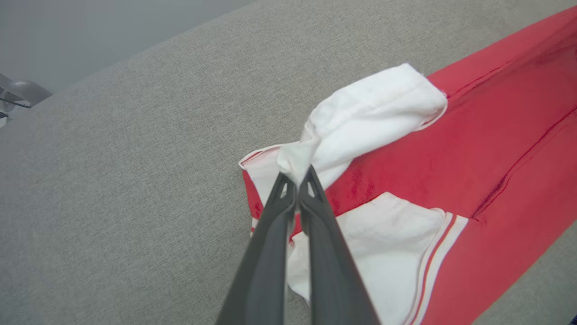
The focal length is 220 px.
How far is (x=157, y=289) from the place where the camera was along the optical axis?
176 millimetres

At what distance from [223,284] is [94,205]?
0.143 meters

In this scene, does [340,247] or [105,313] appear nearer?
[340,247]

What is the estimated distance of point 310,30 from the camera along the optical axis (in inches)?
10.49

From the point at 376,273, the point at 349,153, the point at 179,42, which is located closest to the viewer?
the point at 349,153

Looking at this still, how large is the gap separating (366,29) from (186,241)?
0.301 m

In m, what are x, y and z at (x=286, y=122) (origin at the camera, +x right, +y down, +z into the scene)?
(-0.002, -0.033, 0.220)

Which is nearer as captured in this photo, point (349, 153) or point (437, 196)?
point (349, 153)

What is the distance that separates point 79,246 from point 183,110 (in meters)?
0.156

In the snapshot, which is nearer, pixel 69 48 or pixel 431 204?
pixel 431 204

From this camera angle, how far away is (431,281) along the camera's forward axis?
172 mm

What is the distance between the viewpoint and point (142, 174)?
0.207 meters

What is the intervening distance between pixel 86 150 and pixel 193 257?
162 mm

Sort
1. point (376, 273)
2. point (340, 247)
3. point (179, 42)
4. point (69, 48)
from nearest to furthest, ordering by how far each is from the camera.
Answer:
1. point (340, 247)
2. point (376, 273)
3. point (179, 42)
4. point (69, 48)

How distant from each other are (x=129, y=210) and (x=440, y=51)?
0.367m

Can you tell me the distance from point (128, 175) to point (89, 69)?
42.8 centimetres

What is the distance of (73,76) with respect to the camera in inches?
17.97

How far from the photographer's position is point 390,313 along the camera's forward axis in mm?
159

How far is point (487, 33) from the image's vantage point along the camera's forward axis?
0.260 meters

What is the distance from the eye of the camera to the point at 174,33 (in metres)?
0.473

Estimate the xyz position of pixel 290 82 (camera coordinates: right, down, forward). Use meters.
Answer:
(0.003, -0.078, 0.237)

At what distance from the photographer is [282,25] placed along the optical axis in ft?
0.895

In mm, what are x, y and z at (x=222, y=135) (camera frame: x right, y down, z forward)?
(-65, -19, 217)
